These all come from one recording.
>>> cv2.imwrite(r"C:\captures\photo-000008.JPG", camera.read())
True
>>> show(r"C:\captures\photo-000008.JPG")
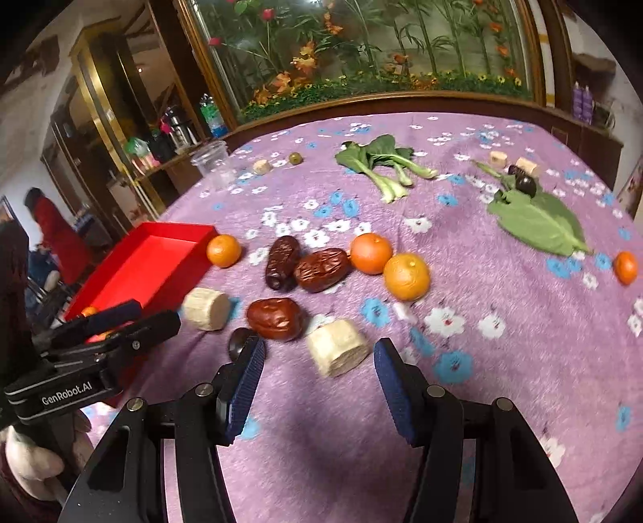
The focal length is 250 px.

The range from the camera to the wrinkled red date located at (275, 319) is 15.9 cm.
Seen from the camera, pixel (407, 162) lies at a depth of 28.7 cm.
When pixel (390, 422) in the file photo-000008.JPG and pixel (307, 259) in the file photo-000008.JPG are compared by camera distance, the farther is pixel (307, 259) in the file photo-000008.JPG.
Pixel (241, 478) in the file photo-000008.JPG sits 10.8 cm from the camera.
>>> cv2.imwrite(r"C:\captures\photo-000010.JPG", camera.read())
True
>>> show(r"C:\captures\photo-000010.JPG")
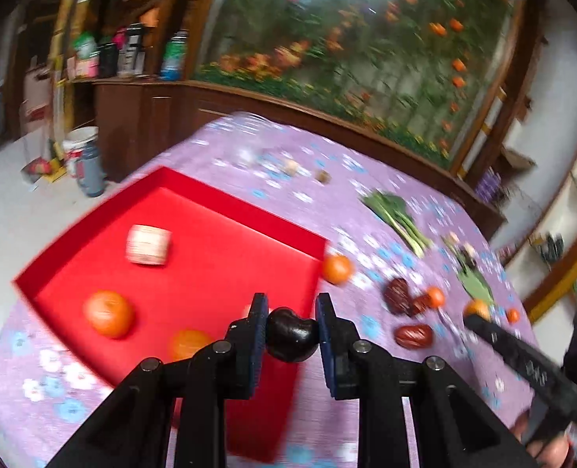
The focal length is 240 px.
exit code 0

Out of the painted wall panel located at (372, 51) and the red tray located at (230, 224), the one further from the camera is the painted wall panel.
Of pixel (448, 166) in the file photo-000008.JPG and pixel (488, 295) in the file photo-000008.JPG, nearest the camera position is pixel (488, 295) in the file photo-000008.JPG.
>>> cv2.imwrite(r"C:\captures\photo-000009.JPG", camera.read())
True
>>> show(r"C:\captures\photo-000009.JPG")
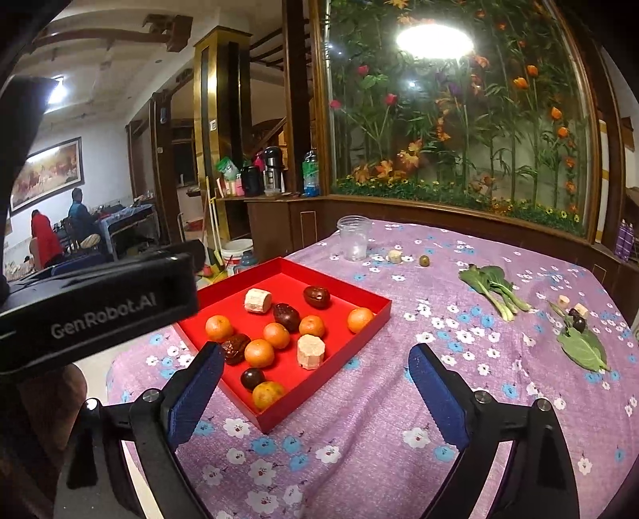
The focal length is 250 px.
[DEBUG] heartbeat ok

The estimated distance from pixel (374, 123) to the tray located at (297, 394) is 154.0 cm.
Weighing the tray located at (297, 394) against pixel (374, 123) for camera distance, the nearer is the tray located at (297, 394).
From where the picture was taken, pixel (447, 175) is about 118.5 cm away.
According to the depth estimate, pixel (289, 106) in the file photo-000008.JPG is 112.5 cm from the camera.
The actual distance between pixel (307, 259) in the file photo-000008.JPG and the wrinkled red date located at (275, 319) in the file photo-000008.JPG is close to 5.5 cm.
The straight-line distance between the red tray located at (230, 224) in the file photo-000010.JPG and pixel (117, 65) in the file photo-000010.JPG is 162.3 cm.
